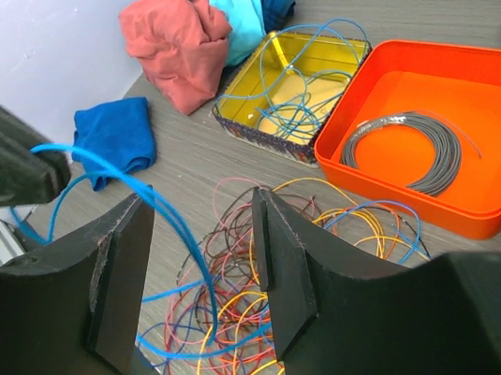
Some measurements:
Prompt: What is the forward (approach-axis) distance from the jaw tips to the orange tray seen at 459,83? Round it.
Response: Estimated 0.26 m.

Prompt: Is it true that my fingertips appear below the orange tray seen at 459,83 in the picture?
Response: Yes.

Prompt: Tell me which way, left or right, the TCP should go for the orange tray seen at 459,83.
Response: Right, no doubt.

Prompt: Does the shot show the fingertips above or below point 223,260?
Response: In the shot, the fingertips are above point 223,260.

